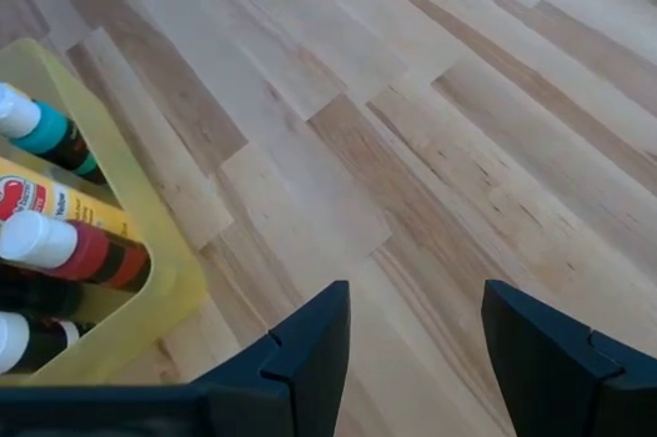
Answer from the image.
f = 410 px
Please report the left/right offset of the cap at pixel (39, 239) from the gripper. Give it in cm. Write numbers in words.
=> left by nineteen centimetres
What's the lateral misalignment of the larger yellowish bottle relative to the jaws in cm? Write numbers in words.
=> left by twenty-one centimetres
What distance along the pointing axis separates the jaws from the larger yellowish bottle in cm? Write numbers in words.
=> eleven centimetres
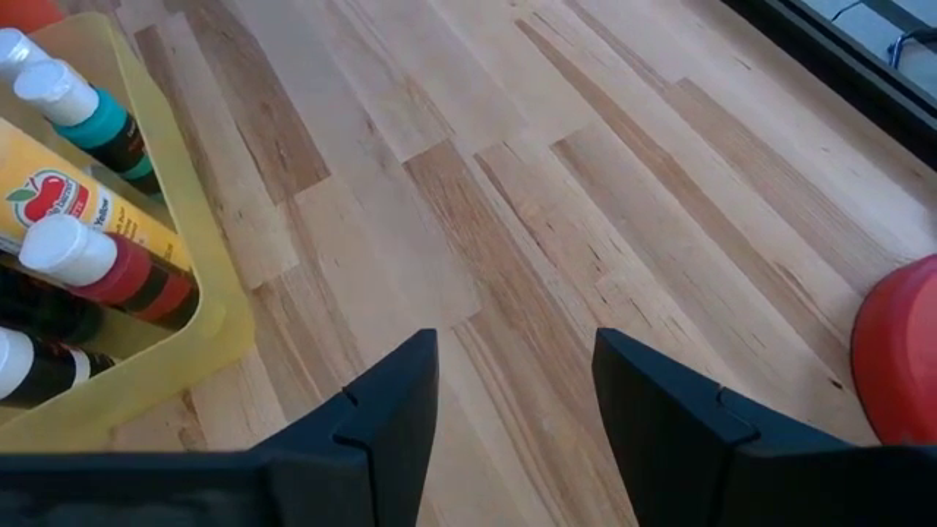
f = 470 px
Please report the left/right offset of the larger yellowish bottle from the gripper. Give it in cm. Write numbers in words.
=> left by twenty centimetres
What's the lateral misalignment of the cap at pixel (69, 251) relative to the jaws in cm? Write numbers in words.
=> left by nineteen centimetres
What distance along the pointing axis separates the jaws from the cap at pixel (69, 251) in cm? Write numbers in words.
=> nine centimetres
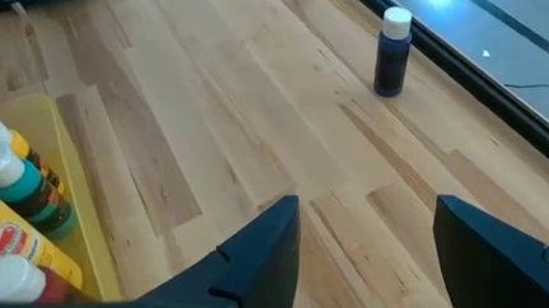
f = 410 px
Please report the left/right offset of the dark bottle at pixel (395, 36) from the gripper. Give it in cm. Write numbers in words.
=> right by five centimetres
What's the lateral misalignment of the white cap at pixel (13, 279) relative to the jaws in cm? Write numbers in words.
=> left by twenty centimetres
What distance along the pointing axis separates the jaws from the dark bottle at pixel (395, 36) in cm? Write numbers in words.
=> thirty-three centimetres
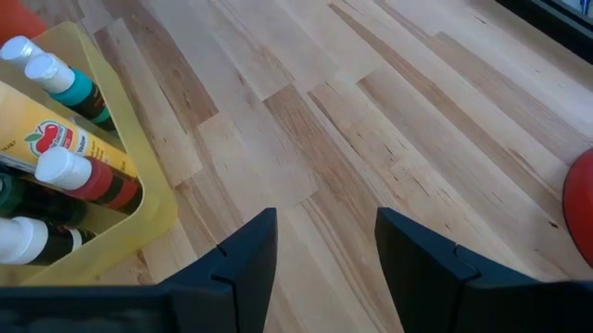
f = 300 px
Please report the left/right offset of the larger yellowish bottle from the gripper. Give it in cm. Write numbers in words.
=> left by twenty centimetres
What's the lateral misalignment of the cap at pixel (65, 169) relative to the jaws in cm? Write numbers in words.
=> left by eighteen centimetres
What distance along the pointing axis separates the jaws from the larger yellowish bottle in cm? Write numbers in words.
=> eleven centimetres
